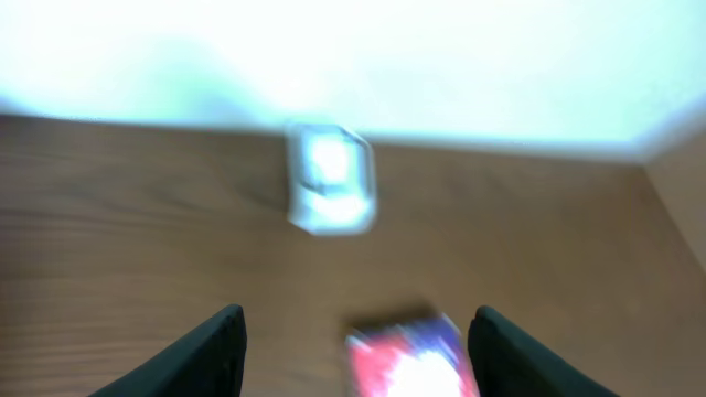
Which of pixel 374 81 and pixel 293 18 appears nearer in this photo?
pixel 293 18

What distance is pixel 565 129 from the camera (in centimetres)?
68.2

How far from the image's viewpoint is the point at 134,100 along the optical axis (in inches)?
17.72

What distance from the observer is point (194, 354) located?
0.072 m

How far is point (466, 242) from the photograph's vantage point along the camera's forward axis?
1.881 feet

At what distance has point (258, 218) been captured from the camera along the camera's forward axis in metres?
0.483

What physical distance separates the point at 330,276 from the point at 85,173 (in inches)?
13.07

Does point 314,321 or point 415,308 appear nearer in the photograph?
point 314,321

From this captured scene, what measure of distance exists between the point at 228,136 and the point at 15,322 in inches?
12.45

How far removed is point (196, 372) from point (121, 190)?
456 mm

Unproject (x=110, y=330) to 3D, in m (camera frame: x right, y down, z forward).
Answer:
(-0.259, 0.138, 0.374)

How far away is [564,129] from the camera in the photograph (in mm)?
681

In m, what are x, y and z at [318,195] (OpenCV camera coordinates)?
(-0.048, -0.005, 0.452)

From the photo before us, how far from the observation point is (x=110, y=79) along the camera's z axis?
416 mm

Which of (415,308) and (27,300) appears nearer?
(27,300)

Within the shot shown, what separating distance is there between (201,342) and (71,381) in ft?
1.284

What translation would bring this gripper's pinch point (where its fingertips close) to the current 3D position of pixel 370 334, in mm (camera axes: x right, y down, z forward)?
(19, 139, 362)

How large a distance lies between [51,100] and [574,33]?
26.19 inches

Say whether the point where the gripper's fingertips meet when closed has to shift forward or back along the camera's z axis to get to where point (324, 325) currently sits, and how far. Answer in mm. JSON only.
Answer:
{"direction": "forward", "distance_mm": 349}

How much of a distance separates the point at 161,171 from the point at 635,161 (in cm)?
99.3

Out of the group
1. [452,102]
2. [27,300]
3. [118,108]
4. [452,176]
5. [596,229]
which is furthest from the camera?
[596,229]

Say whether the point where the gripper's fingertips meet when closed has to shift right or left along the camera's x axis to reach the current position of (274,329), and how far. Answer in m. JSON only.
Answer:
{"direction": "left", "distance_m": 0.097}

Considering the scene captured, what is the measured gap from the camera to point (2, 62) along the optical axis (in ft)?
1.238

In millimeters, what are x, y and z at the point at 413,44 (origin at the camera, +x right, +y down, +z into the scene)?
(70, -191, 441)

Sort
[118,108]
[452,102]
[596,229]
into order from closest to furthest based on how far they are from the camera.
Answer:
[118,108], [452,102], [596,229]

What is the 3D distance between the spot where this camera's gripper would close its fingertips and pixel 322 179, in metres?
0.372

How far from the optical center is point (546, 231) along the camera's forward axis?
642 millimetres
